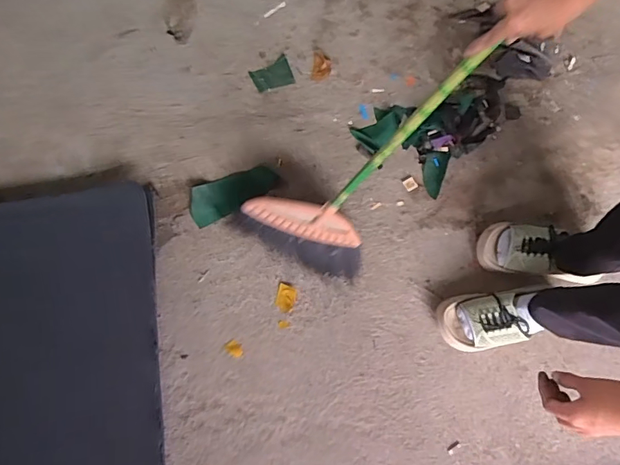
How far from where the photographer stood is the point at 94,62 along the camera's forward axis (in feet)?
3.296

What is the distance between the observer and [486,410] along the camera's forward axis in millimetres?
837

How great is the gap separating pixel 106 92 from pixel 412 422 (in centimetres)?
93.5

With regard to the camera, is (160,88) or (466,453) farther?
(160,88)

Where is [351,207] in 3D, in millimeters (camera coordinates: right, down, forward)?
(85, -52, 918)

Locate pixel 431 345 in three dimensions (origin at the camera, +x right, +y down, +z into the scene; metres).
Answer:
(0.234, 0.218, 0.865)

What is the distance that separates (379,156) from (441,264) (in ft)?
1.032

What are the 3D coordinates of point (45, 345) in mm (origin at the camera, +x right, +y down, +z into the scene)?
(-528, 226, 900)

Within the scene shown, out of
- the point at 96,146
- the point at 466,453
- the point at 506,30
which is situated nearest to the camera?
the point at 506,30

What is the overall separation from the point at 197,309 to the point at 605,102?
0.955 meters

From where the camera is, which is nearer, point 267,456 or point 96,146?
point 267,456

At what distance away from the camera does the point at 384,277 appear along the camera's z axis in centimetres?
89.1

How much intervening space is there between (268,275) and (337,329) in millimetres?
175

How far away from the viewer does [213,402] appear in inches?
33.86

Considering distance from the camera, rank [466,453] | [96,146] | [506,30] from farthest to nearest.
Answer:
[96,146]
[466,453]
[506,30]

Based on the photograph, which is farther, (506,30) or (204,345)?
(204,345)

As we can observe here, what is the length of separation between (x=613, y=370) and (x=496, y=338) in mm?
249

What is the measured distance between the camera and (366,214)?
0.917m

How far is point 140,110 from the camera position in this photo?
978mm

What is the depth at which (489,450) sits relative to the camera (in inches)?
32.27

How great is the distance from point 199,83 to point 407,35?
0.472 meters

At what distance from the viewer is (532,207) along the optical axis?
925 mm

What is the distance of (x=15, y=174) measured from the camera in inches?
37.15
